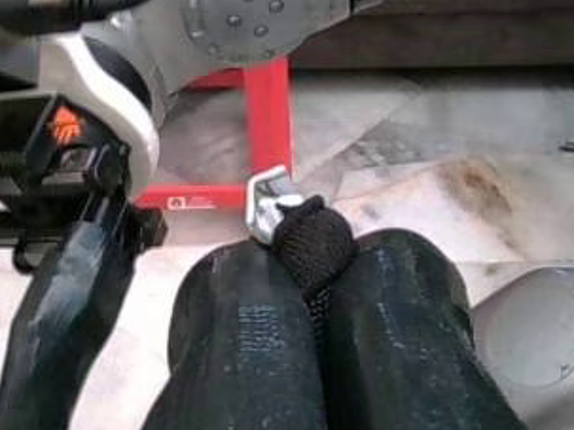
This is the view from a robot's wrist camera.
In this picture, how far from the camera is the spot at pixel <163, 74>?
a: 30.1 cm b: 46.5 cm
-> a
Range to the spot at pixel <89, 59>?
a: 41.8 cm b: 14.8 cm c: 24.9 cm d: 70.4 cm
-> c
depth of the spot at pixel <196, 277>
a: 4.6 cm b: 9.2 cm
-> b
